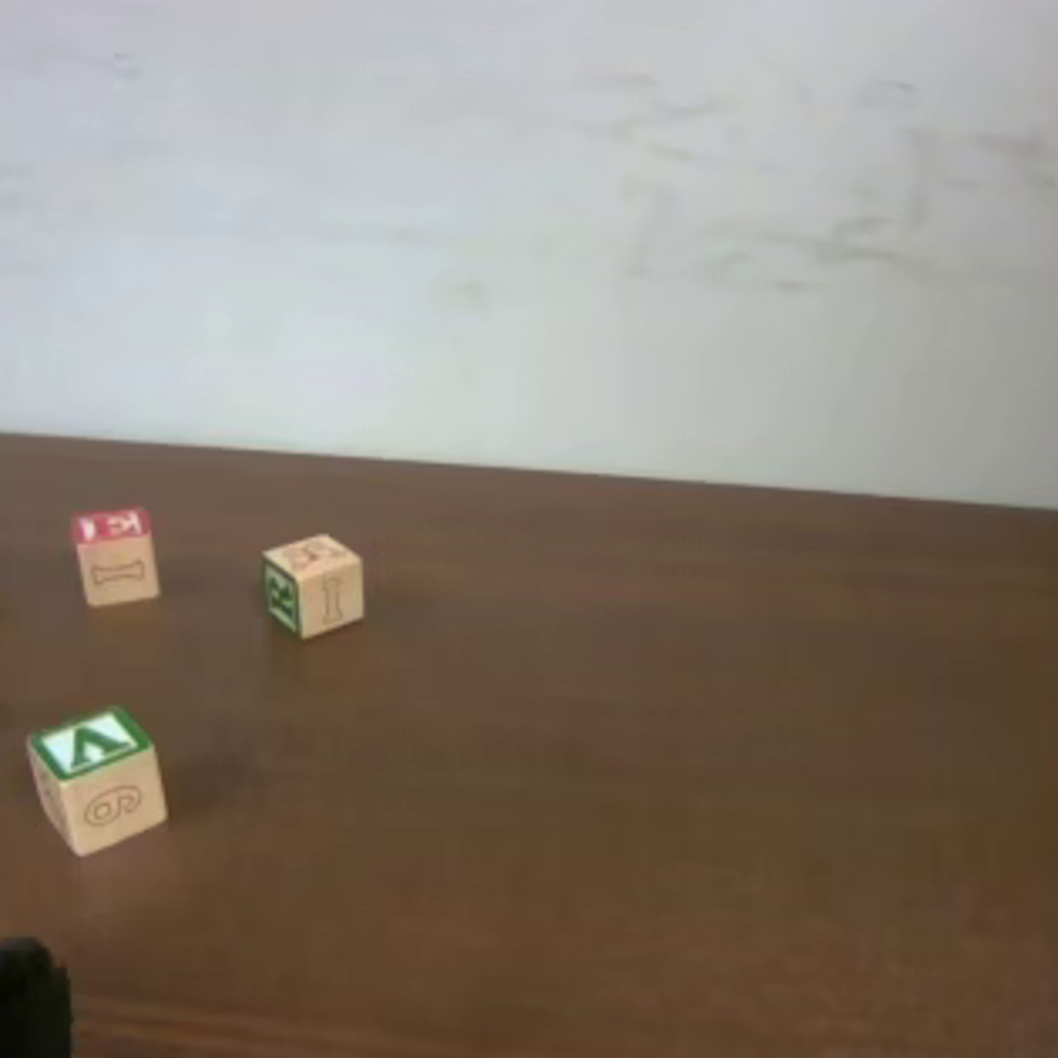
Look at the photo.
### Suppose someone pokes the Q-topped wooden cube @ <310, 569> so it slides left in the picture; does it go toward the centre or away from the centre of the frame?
away from the centre

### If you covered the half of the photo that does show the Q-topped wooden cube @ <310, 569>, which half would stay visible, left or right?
right

